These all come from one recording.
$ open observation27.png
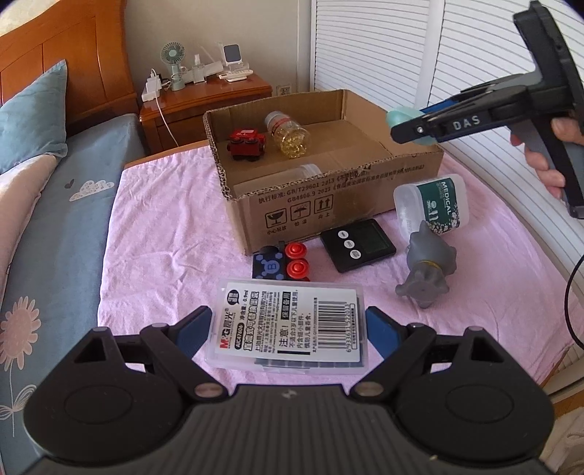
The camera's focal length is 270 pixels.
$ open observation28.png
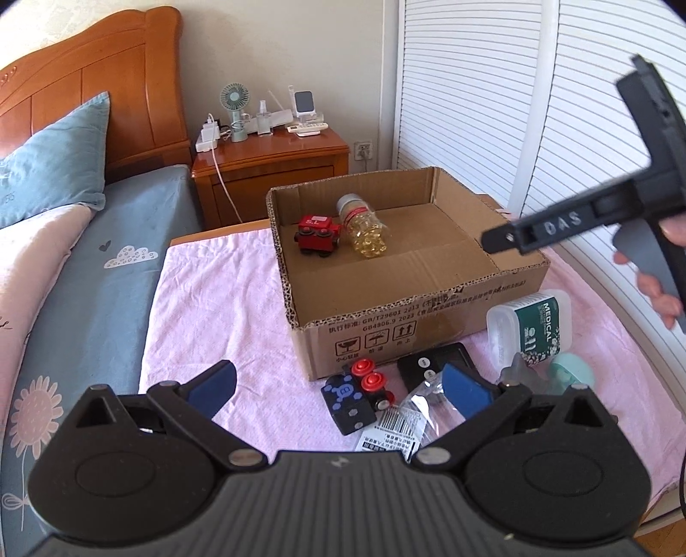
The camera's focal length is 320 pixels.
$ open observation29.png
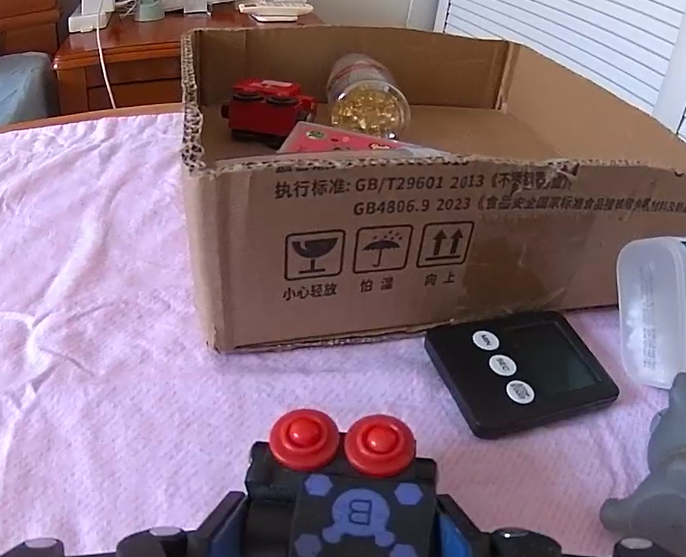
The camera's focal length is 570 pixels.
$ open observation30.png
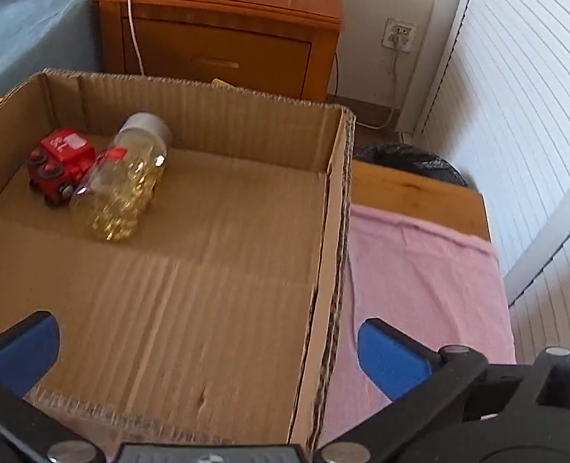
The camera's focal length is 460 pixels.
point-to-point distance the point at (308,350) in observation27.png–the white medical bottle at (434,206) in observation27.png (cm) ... 21
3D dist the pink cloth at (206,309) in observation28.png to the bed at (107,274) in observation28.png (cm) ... 37
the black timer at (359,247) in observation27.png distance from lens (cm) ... 27
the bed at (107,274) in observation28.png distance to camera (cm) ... 52
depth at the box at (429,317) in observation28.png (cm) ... 26
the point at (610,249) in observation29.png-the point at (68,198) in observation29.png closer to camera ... point at (610,249) in observation29.png
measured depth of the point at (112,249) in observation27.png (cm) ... 29
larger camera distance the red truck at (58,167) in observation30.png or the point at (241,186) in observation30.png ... point at (241,186) in observation30.png
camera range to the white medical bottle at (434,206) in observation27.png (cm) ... 26
